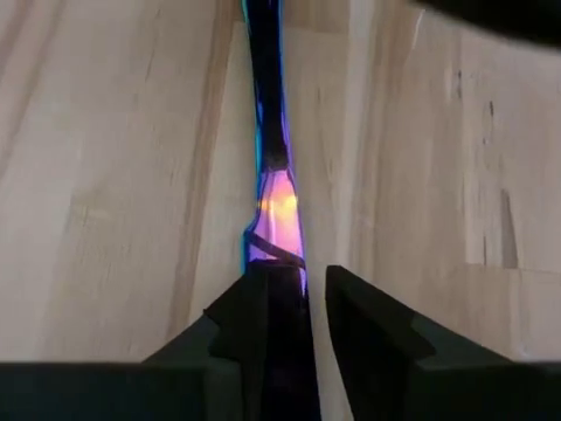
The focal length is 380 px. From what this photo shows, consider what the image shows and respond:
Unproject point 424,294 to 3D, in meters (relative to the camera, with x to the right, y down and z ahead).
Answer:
(0.046, 0.027, 0.124)

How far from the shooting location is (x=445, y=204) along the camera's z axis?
5.23 inches

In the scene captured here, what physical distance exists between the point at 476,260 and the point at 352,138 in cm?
5.8

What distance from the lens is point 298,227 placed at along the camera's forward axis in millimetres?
117

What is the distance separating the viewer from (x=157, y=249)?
0.12 m

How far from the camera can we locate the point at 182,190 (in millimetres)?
124

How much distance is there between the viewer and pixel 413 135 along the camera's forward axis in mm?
138

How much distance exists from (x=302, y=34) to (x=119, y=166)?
0.08 meters

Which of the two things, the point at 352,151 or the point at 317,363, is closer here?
the point at 317,363

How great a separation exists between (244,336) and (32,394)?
0.118 ft

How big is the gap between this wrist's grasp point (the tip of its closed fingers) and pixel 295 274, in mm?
1

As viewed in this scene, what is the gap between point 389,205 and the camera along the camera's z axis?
13.1cm

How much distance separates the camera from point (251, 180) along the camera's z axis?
128mm

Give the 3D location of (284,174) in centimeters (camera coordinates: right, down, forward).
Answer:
(0.1, -1.1, 12.3)

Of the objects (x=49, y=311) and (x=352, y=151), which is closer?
(x=49, y=311)

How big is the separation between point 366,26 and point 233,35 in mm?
51

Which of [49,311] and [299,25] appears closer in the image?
[49,311]

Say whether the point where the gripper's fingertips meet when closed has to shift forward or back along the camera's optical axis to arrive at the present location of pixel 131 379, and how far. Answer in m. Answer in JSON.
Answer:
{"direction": "back", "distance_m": 0.076}

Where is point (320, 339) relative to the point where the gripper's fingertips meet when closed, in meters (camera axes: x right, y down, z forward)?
(0.008, 0.020, 0.006)

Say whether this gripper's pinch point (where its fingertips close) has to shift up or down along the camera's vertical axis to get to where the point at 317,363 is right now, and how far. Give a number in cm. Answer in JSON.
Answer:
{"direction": "down", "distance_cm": 2.6}

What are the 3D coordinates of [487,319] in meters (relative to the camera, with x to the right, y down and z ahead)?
(0.066, 0.035, 0.124)

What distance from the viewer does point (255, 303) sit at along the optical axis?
3.13 inches

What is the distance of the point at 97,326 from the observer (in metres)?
0.11

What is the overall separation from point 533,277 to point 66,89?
172 mm

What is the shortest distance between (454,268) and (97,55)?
14.4 centimetres
